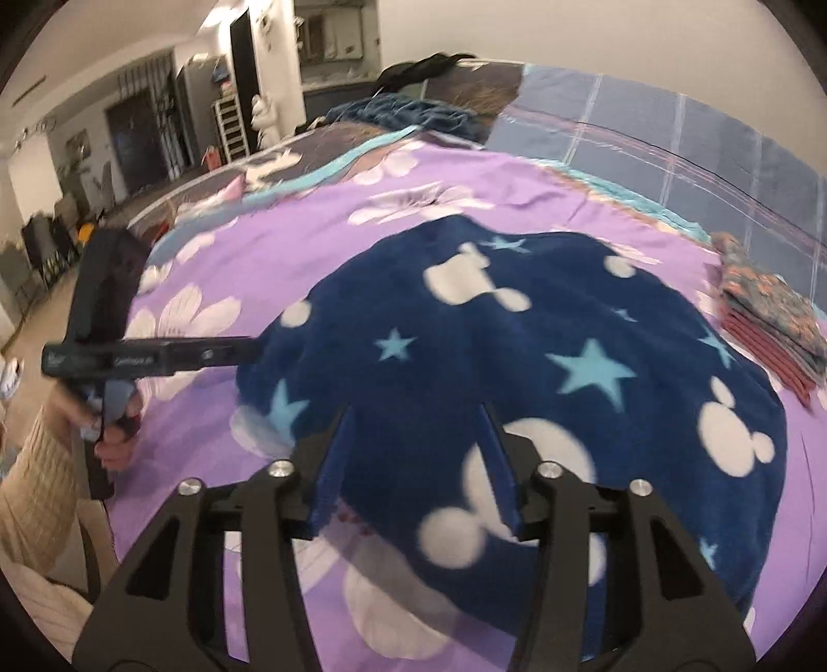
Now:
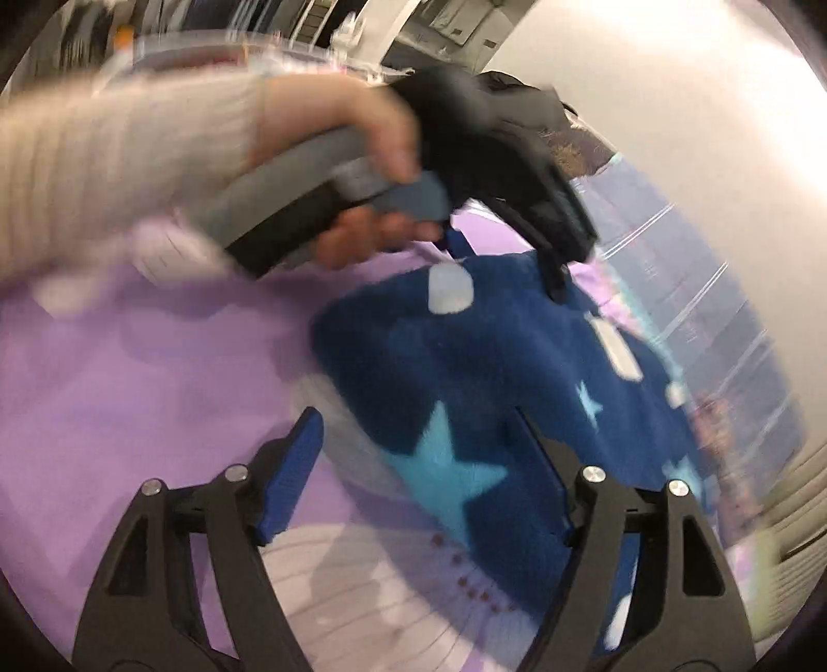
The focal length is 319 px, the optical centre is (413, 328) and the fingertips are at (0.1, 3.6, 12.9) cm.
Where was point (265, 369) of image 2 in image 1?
[208, 429]
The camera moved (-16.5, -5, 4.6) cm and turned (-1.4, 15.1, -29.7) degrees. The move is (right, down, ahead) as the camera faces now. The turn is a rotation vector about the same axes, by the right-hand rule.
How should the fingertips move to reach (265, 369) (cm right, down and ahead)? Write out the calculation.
Same point in image 1: (208, 429)
Lens distortion: too large to triangulate
Estimated depth ≈ 13.0 cm
Right of the camera ≈ -6.6 cm
Down from the camera ≈ 1.8 cm
From the fingertips = (right, down, depth) − fingertips = (-6.6, 1.8, 13.0) − (0.1, 3.6, 12.9) = (-6.7, -1.8, 0.1) cm
Between the fingers? no
